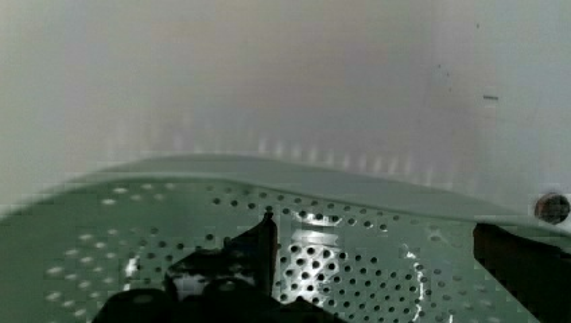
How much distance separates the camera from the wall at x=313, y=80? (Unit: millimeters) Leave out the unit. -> 199
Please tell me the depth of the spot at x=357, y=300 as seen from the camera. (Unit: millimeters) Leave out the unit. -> 206
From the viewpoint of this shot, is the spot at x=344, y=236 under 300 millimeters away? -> yep
